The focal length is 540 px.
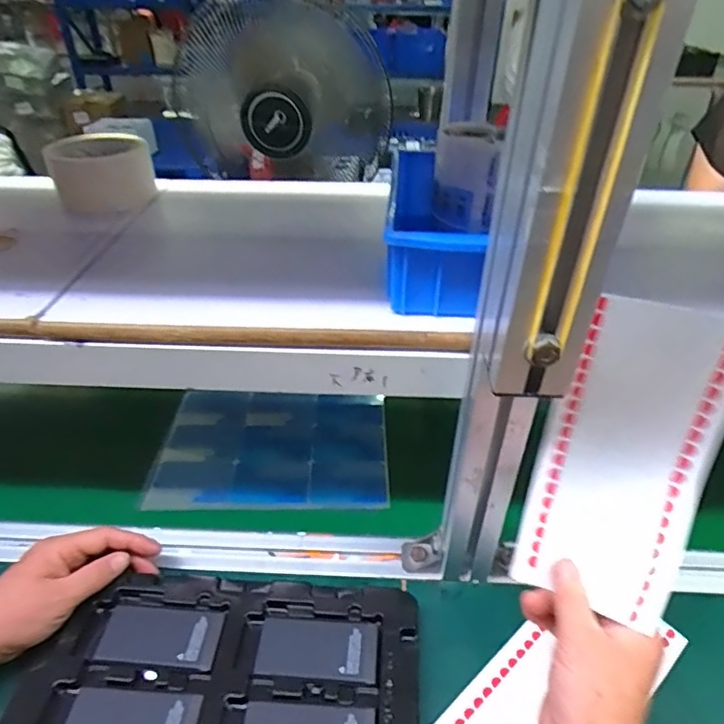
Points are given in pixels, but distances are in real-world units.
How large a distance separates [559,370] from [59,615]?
39.0 centimetres

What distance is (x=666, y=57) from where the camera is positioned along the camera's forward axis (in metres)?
0.196

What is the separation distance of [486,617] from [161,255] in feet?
1.341

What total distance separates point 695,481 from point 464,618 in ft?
0.707

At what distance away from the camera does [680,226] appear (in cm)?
50.2

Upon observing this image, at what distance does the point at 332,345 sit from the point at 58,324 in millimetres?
190

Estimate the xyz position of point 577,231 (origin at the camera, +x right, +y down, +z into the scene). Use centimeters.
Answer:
(9.3, -5.7, 23.5)

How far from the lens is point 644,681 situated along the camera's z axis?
12.18 inches

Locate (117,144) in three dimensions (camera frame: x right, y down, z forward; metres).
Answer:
(-0.256, -0.228, 0.569)

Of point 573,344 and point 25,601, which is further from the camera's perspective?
point 25,601

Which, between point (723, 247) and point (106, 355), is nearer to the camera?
point (106, 355)

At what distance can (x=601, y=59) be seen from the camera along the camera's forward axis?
19.6 centimetres

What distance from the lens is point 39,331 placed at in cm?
37.7

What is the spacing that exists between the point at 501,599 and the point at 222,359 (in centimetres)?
30.6

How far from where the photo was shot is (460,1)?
519 millimetres

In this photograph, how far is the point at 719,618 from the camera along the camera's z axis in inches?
17.74

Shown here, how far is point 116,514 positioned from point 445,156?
1.443 ft

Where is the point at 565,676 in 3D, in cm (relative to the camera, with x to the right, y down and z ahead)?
(12.0, 18.5, 31.8)

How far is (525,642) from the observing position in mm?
431

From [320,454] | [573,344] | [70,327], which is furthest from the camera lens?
[320,454]

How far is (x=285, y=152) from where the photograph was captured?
1.056 m

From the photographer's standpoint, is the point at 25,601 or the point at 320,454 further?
the point at 320,454

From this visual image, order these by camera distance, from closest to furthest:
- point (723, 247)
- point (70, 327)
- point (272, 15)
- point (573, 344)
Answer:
point (573, 344), point (70, 327), point (723, 247), point (272, 15)
